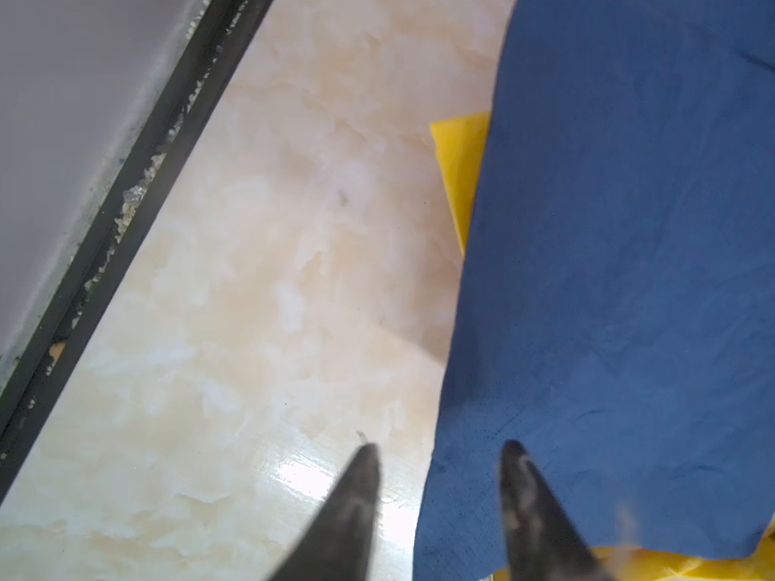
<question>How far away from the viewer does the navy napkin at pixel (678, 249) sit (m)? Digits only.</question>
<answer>0.131</answer>
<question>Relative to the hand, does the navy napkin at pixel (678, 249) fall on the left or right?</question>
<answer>right</answer>
